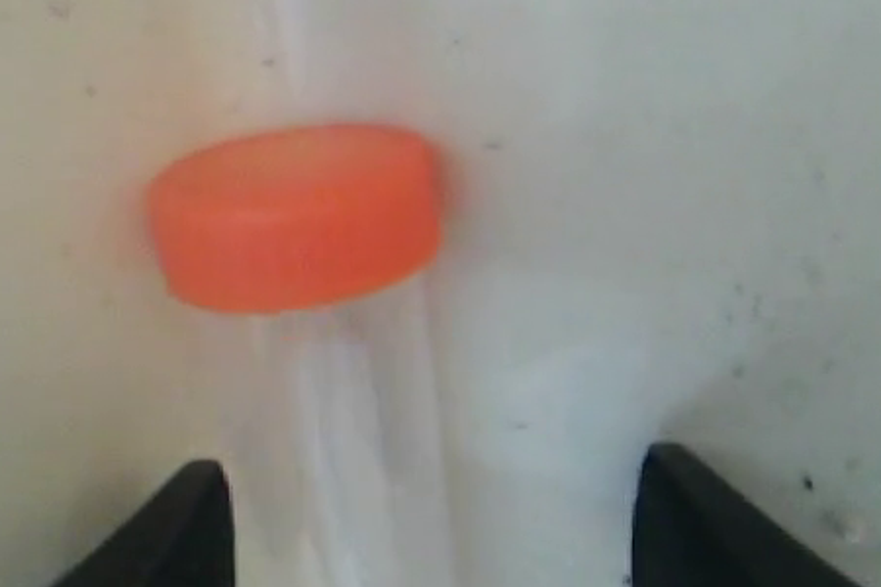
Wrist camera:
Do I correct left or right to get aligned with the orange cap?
left
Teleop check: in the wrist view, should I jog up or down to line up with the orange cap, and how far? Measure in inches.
up by 1.7
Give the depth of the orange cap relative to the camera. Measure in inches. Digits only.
3.9
